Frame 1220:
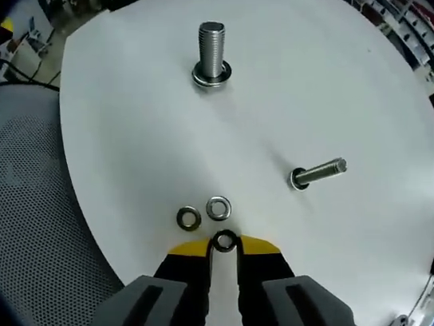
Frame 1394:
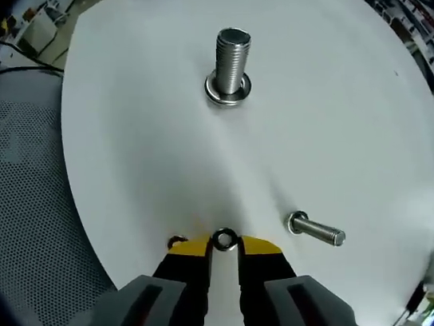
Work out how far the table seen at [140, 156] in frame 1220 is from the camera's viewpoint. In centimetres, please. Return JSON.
{"answer_cm": 13.9}
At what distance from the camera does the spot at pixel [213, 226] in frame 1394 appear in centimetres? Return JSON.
{"answer_cm": 12.5}
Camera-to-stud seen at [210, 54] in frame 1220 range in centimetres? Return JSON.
{"answer_cm": 11.3}
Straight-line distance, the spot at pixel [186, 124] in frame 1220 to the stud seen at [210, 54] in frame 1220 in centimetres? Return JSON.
{"answer_cm": 6.5}
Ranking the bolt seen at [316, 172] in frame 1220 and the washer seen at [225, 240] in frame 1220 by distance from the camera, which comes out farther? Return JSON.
{"answer": "washer"}
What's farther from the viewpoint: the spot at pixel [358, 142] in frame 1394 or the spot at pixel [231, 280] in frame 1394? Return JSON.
{"answer": "spot at pixel [358, 142] in frame 1394"}
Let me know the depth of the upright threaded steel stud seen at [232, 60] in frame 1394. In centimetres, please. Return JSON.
{"answer_cm": 8.7}
